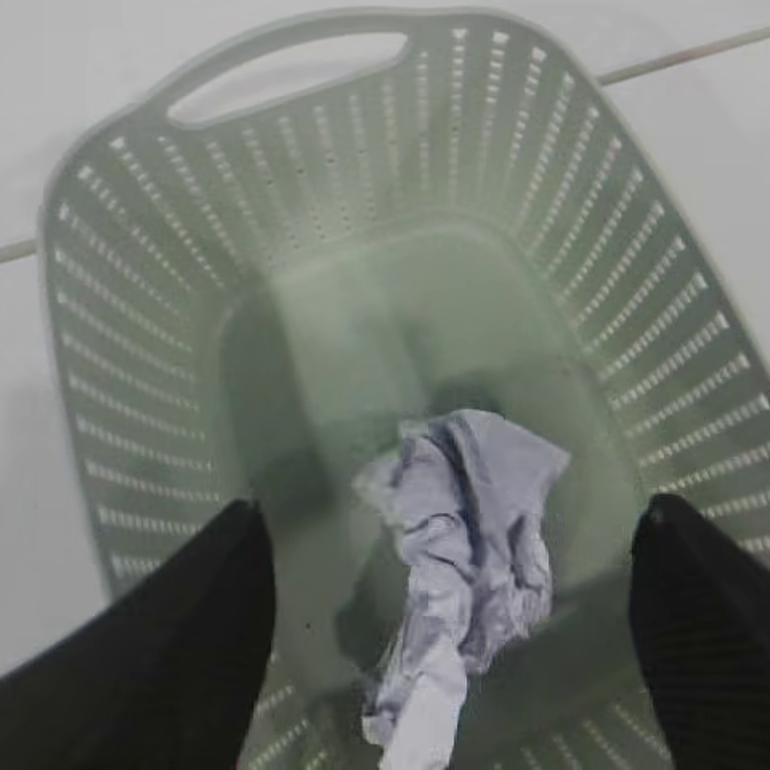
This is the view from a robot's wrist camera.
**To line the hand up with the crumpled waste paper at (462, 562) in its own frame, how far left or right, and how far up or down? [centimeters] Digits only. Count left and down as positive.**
-0.4, 6.2

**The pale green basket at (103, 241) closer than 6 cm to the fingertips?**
no

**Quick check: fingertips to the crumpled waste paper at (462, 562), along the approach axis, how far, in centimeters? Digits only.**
6.6

